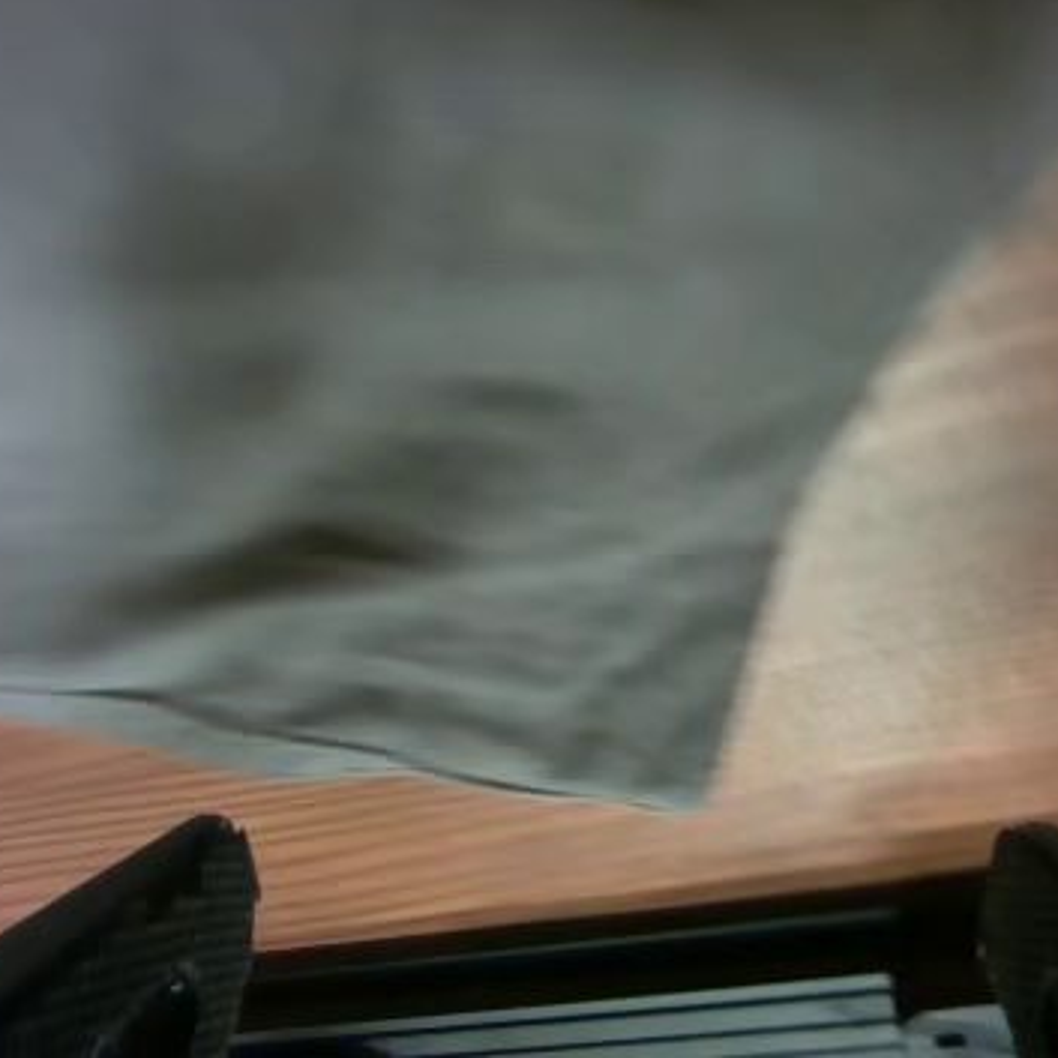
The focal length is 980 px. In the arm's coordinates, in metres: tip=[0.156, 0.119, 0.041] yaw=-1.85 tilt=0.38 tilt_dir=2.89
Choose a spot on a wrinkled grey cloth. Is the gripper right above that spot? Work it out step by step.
Wrinkled grey cloth: pixel (283, 325)
Going straight down, the gripper lands at: (615, 498)
Gap right in the image ≈ -0.039 m
Gap up in the image ≈ 0.027 m
Image right, in the arm's axes = (cos(yaw), sin(yaw)) = (cos(-1.85), sin(-1.85)) = (-0.276, -0.961)
Image up, in the arm's axes = (-sin(yaw), cos(yaw)) = (0.961, -0.276)
Move = gap right * image right + gap up * image up = -0.039 * (-0.276, -0.961) + 0.027 * (0.961, -0.276) = (0.037, 0.030) m
Target = tip + move = (0.156, 0.119) + (0.037, 0.030) = (0.193, 0.149) m
Length of the move = sqrt(0.037^2 + 0.030^2) = 0.048 m
Lined up (within 0.02 m)? 0.048 >= 0.02, so no
